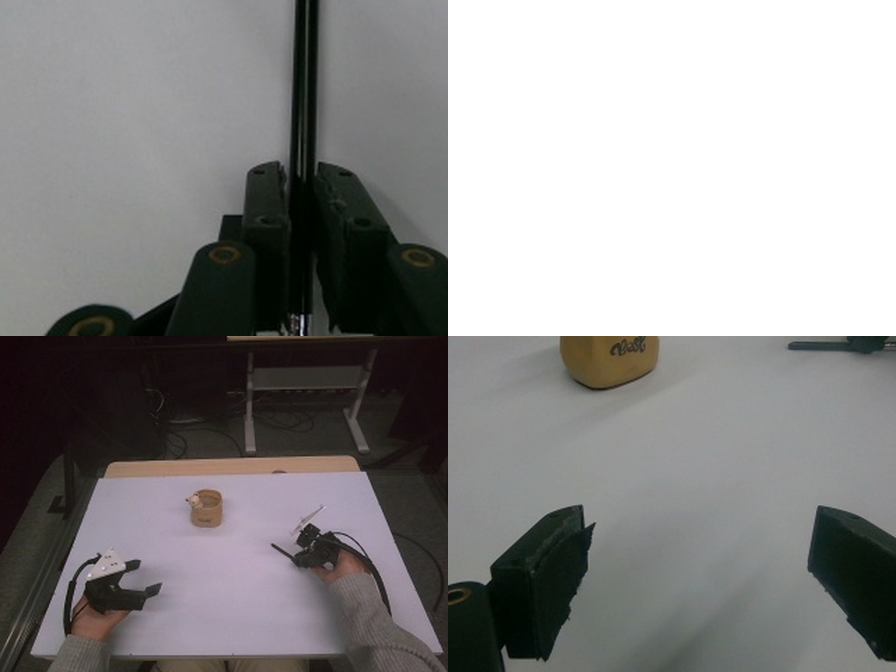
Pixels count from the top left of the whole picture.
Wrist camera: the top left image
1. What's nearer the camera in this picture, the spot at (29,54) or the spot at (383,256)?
the spot at (383,256)
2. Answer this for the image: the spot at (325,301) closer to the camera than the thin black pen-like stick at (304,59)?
yes
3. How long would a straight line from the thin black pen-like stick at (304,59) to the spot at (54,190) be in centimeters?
8.5 centimetres
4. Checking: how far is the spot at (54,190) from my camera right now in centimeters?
12.1 centimetres
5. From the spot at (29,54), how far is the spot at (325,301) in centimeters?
11.6 centimetres
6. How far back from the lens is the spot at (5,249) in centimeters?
12.0 centimetres
